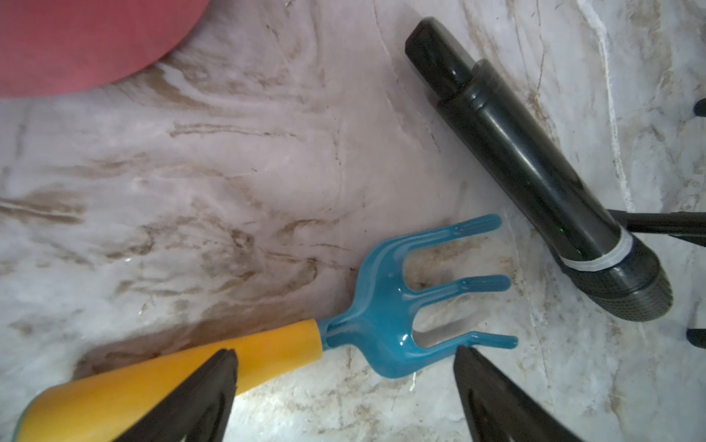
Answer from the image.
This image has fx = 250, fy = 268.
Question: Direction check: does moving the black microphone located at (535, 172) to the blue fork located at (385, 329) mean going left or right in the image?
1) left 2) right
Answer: 1

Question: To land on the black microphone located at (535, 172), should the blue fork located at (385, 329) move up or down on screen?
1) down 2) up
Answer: 2

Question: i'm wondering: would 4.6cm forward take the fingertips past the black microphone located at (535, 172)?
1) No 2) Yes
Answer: 1

